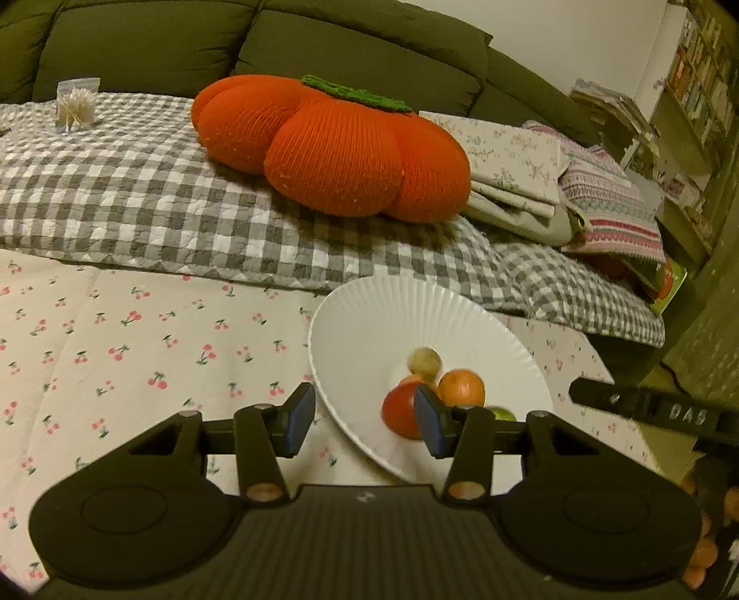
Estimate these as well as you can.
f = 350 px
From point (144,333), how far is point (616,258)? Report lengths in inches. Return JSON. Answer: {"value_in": 31.3}
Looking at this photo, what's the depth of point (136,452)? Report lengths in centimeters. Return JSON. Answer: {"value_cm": 6.8}
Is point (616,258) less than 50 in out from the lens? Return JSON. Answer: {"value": true}
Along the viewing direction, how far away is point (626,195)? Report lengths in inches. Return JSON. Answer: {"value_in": 22.2}
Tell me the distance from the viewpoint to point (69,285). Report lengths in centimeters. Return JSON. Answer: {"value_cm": 21.8}
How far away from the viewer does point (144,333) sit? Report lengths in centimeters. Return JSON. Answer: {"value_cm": 22.4}
